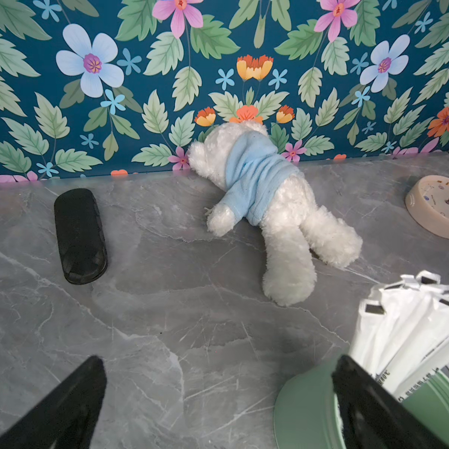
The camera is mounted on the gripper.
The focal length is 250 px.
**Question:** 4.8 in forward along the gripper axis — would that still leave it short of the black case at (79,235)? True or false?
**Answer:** True

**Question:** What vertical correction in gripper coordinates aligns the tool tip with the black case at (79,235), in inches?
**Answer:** 3.5 down

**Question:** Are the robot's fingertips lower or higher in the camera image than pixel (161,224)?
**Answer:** Lower

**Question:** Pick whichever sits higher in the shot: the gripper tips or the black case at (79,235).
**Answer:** The black case at (79,235)

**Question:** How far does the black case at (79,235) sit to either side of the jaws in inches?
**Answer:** 8.3 left

